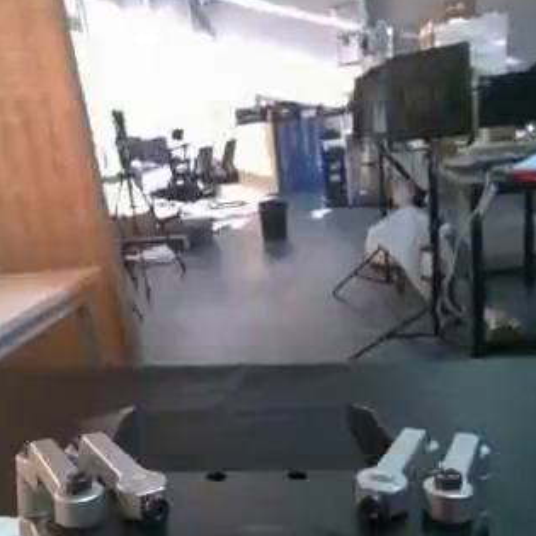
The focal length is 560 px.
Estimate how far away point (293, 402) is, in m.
0.558
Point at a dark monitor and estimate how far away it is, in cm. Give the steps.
Location: (523, 97)
Edges: (519, 73), (527, 122)
Size in pixels = sqrt((527 - 519)^2 + (122 - 73)^2) = 50 px
Real size ≈ 34.4 cm
Distance = focal length * real size / size in pixels = 560 * 34.4 / 50 = 385.3 cm
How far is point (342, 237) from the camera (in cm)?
522.9
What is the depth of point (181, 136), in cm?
635.2
